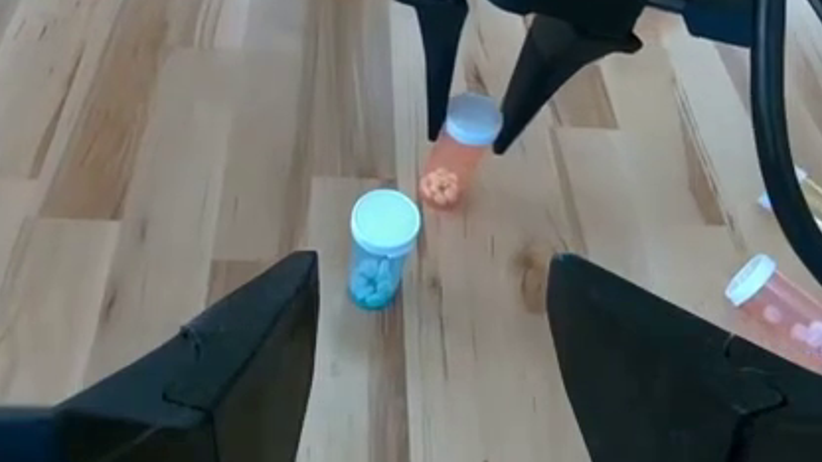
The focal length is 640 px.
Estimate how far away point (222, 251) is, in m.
0.29
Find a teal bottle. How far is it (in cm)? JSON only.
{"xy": [382, 247], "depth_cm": 23.7}
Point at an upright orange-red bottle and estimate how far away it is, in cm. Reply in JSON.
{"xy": [455, 166], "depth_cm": 29.8}
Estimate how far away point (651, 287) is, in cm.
30.8
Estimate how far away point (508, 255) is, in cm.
30.9
